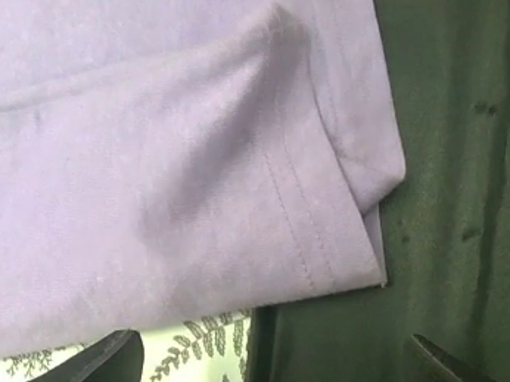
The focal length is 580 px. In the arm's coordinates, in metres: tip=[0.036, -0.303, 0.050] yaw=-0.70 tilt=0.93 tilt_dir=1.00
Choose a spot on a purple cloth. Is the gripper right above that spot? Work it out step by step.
Purple cloth: at (142, 134)
Spot straight below the gripper: (288, 337)
Gap right in the image ≈ -0.048 m
Gap up in the image ≈ 0.066 m
Image right, in the arm's axes = (cos(yaw), sin(yaw)) = (cos(-0.70), sin(-0.70)) = (0.765, -0.644)
Image up, in the arm's axes = (-sin(yaw), cos(yaw)) = (0.644, 0.765)
Move = gap right × image right + gap up × image up = -0.048 × (0.765, -0.644) + 0.066 × (0.644, 0.765) = (0.006, 0.081) m
New position = tip + move = (0.036, -0.303) + (0.006, 0.081) = (0.042, -0.222) m
Distance to move = √(0.006² + 0.081²) = 0.081 m
Lined up (within 0.02 m)? 0.081 ≥ 0.02, so no
